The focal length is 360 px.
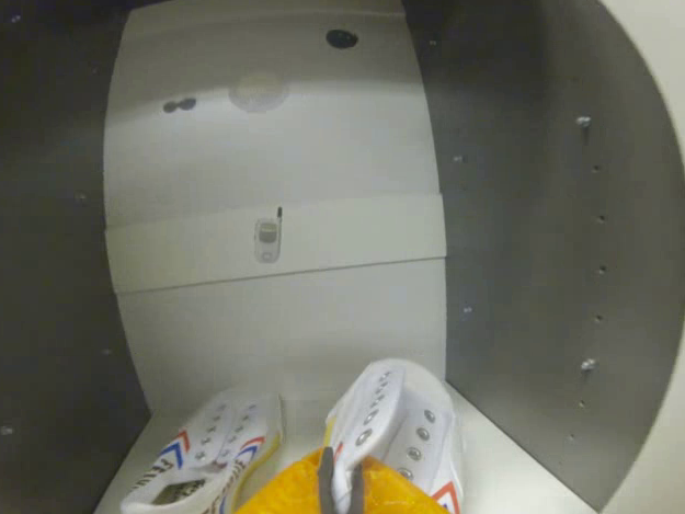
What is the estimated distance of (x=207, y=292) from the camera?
0.329m

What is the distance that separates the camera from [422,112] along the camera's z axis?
35.7 cm

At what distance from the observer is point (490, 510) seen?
6.11 inches

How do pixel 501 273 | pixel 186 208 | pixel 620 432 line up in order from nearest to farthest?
1. pixel 620 432
2. pixel 501 273
3. pixel 186 208

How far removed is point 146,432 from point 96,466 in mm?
103

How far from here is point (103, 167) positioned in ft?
0.991

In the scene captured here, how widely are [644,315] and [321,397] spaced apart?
31.9 cm

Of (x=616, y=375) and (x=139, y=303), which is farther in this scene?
(x=139, y=303)

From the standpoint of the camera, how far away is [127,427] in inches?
10.17

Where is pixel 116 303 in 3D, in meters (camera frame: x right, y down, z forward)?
(-0.228, 0.044, 0.310)

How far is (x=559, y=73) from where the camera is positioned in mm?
161

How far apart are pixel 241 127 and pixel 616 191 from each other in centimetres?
32.0

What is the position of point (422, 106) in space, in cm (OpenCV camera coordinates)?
(8.5, -19.2, 35.7)

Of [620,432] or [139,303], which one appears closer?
[620,432]

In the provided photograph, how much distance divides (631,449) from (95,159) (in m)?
0.492

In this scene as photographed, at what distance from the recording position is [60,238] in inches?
8.77

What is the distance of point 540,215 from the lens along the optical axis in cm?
21.1
